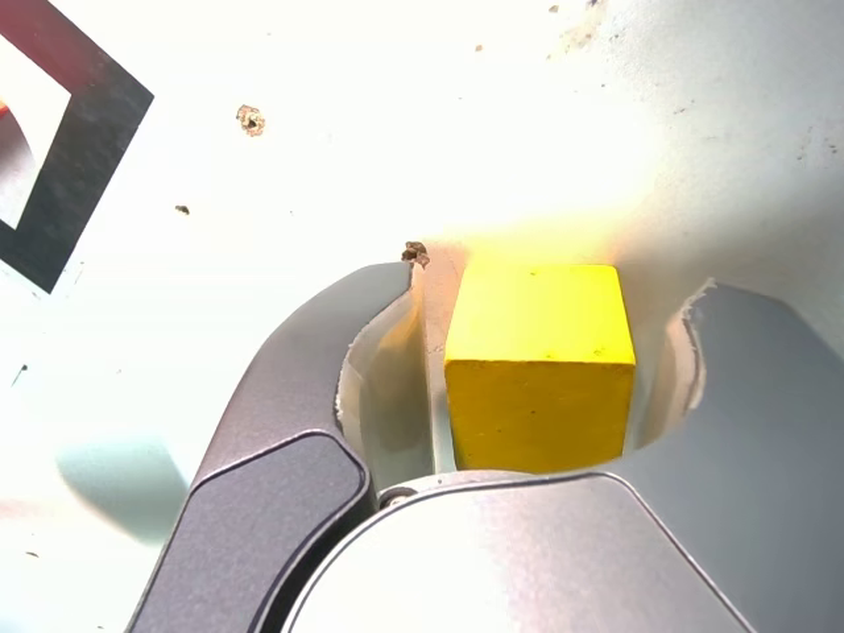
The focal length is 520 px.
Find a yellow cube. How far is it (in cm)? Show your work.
Location: (537, 363)
Edges: (443, 359), (634, 370)
Size in pixels = sqrt((634 - 443)**2 + (370 - 359)**2) = 191 px
Physical size ~ 3.8 cm
Depth = focal length * physical size / size in pixels = 520 * 3.8 / 191 = 10.3 cm
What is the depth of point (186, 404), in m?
0.21
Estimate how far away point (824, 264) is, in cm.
12.0
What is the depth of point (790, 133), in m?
0.11
